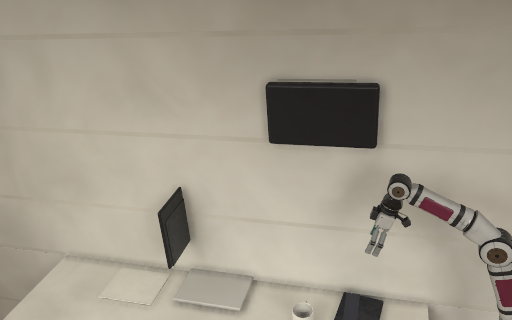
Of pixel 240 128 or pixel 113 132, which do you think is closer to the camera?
pixel 240 128

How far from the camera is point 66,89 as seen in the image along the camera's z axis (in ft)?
6.563

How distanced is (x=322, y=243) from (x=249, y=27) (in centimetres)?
97.3

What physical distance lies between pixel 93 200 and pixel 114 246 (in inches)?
11.06

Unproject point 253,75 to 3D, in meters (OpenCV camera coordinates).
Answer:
(-0.010, -0.323, 1.739)

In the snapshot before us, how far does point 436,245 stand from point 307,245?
53.8 centimetres

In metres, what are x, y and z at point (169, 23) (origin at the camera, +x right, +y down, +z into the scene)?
(-0.329, -0.520, 1.735)

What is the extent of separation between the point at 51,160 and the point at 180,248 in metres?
0.772

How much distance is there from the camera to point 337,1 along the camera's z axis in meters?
1.539

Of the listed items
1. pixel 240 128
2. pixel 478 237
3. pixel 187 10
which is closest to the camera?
pixel 478 237

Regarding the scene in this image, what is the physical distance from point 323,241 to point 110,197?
3.429 ft

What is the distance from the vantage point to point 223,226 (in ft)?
6.939

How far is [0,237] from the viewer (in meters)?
2.586

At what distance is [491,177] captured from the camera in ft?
5.487

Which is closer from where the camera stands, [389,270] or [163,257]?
[389,270]

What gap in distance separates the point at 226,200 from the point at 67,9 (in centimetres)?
102.5

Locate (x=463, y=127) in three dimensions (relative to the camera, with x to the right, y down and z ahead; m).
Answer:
(0.737, -0.115, 1.617)

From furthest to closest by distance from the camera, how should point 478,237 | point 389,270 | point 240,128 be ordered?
point 389,270, point 240,128, point 478,237

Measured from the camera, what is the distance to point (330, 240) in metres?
1.990

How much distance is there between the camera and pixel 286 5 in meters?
1.590

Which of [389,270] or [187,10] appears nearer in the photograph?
[187,10]

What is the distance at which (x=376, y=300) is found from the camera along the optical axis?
2.017m

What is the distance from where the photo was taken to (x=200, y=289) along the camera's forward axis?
2.148 m
